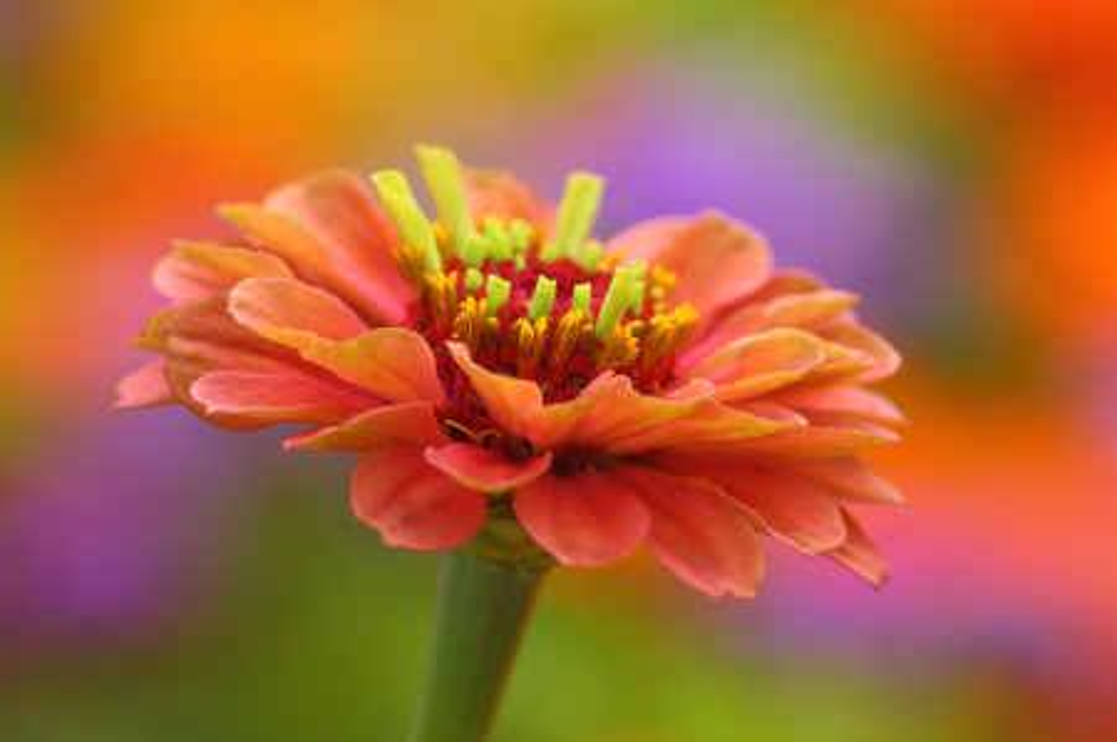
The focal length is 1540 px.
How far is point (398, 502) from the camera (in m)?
0.11
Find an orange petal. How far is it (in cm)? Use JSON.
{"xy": [805, 440], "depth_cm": 11.6}
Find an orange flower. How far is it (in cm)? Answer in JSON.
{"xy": [534, 371], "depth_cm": 12.2}
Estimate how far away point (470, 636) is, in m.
0.12
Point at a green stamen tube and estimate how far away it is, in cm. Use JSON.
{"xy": [448, 192], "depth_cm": 14.0}
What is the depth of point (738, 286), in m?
0.15
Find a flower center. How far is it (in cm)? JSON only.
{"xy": [527, 296], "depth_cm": 13.0}
